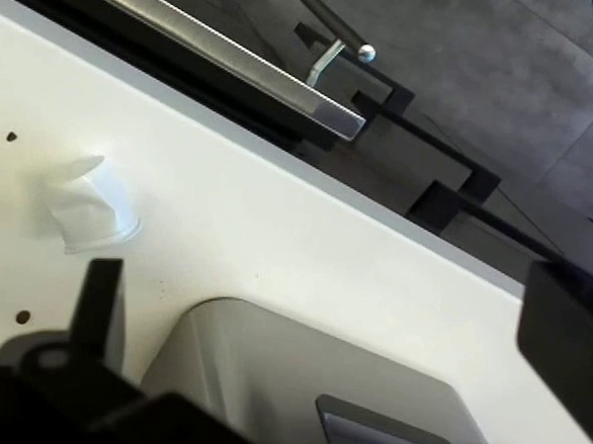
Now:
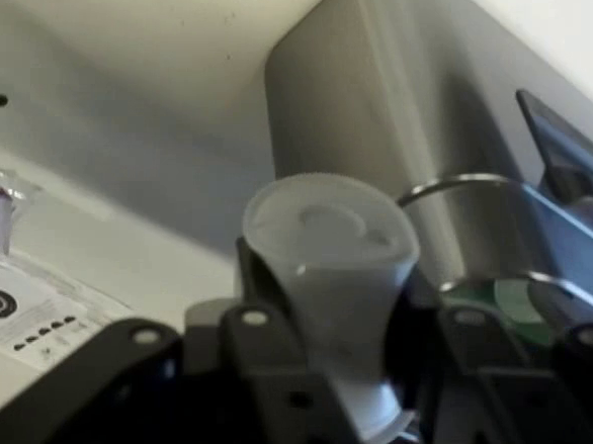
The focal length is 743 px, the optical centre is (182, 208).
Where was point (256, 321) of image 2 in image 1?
on the gripper
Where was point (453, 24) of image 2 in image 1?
[261, 348]
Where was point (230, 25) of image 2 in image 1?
hidden
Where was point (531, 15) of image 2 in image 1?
[343, 317]
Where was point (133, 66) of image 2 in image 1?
hidden
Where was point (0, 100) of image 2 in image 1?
out of view
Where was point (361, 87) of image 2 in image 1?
hidden
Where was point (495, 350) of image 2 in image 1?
on the gripper
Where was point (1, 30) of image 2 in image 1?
out of view
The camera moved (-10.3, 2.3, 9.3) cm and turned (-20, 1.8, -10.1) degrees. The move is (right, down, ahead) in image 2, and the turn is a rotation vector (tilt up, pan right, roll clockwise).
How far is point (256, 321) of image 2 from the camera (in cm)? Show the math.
Same point in image 1: it moves with the camera, so can't triangulate
Depth ≈ 12.6 cm
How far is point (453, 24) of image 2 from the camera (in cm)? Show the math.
Same point in image 1: (261, 348)
Lens distortion: small
Without the rotation = (261, 348) rotated by (20, -1.8, 10.1) degrees = (234, 97)
Parallax in x = 234 − 453 = -219 px
Pixels from centre = 234 − 182 = 52 px
Depth = (focal length × move right − pixels from centre × move ahead) ÷ parallax = (743 × (-10.3) − 52 × 9.3) ÷ (-219) = (-7652.9 − 483.6) ÷ (-219) = -8136.5 ÷ (-219) = 37.2 cm
